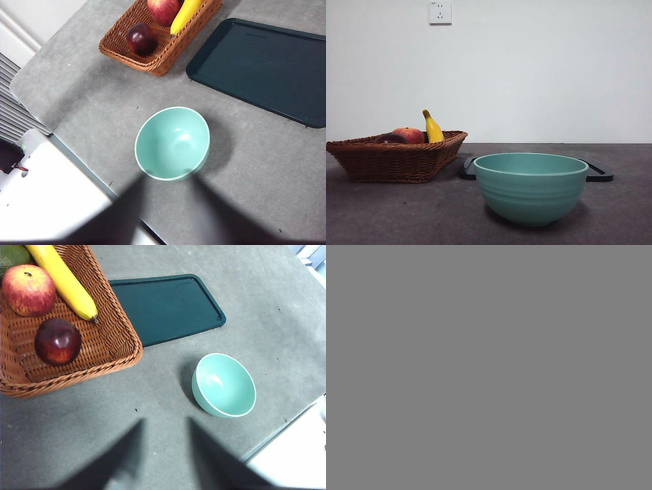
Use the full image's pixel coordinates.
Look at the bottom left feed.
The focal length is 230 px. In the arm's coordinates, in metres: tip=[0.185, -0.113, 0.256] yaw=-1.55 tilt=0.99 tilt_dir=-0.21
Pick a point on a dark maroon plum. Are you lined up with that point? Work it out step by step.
Dark maroon plum: pixel (57, 341)
Spot straight below the gripper: (110, 486)
Offset right in the picture ≈ -0.100 m
Offset up in the picture ≈ 0.156 m
Picture right, in the arm's axes = (cos(yaw), sin(yaw)) = (cos(-1.55), sin(-1.55)) = (0.021, -1.000)
Picture up, in the arm's axes = (-sin(yaw), cos(yaw)) = (1.000, 0.021)
Move = offset right * picture right + offset up * picture up = -0.100 * (0.021, -1.000) + 0.156 * (1.000, 0.021) = (0.154, 0.103) m
Goal = tip + move = (0.185, -0.113) + (0.154, 0.103) = (0.339, -0.010) m
Length of the move = sqrt(0.154^2 + 0.103^2) = 0.185 m
Lined up (within 0.02 m)? 0.185 >= 0.02, so no
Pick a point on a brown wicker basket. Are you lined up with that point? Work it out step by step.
Brown wicker basket: pixel (114, 321)
Spot straight below the gripper: (110, 486)
Offset right in the picture ≈ -0.032 m
Offset up in the picture ≈ 0.235 m
Picture right, in the arm's axes = (cos(yaw), sin(yaw)) = (cos(-1.55), sin(-1.55)) = (0.021, -1.000)
Picture up, in the arm's axes = (-sin(yaw), cos(yaw)) = (1.000, 0.021)
Move = offset right * picture right + offset up * picture up = -0.032 * (0.021, -1.000) + 0.235 * (1.000, 0.021) = (0.234, 0.037) m
Goal = tip + move = (0.185, -0.113) + (0.234, 0.037) = (0.419, -0.076) m
Length of the move = sqrt(0.234^2 + 0.037^2) = 0.237 m
Lined up (within 0.02 m)? 0.237 >= 0.02, so no
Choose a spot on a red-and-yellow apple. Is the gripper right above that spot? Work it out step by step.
Red-and-yellow apple: pixel (28, 289)
Spot straight below the gripper: (110, 486)
Offset right in the picture ≈ -0.153 m
Offset up in the picture ≈ 0.225 m
Picture right, in the arm's axes = (cos(yaw), sin(yaw)) = (cos(-1.55), sin(-1.55)) = (0.021, -1.000)
Picture up, in the arm's axes = (-sin(yaw), cos(yaw)) = (1.000, 0.021)
Move = offset right * picture right + offset up * picture up = -0.153 * (0.021, -1.000) + 0.225 * (1.000, 0.021) = (0.222, 0.158) m
Goal = tip + move = (0.185, -0.113) + (0.222, 0.158) = (0.407, 0.045) m
Length of the move = sqrt(0.222^2 + 0.158^2) = 0.272 m
Lined up (within 0.02 m)? 0.272 >= 0.02, so no
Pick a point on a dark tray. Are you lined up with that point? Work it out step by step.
Dark tray: pixel (163, 306)
Spot straight below the gripper: (110, 486)
Offset right in the picture ≈ 0.065 m
Offset up in the picture ≈ 0.353 m
Picture right, in the arm's axes = (cos(yaw), sin(yaw)) = (cos(-1.55), sin(-1.55)) = (0.021, -1.000)
Picture up, in the arm's axes = (-sin(yaw), cos(yaw)) = (1.000, 0.021)
Move = offset right * picture right + offset up * picture up = 0.065 * (0.021, -1.000) + 0.353 * (1.000, 0.021) = (0.354, -0.058) m
Goal = tip + move = (0.185, -0.113) + (0.354, -0.058) = (0.539, -0.171) m
Length of the move = sqrt(0.354^2 + (-0.058)^2) = 0.359 m
Lined up (within 0.02 m)? 0.359 >= 0.02, so no
